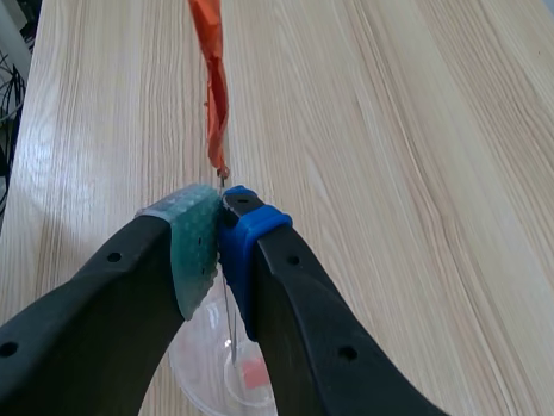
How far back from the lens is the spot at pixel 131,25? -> ~527 millimeters
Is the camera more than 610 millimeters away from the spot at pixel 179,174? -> nope
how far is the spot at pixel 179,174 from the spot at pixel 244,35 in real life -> ~196 millimeters
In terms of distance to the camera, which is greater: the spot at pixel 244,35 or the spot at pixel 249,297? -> the spot at pixel 244,35
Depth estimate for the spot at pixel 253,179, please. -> ~430 millimeters
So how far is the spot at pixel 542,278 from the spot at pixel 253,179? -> ~257 millimeters
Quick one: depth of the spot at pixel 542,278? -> ~386 millimeters
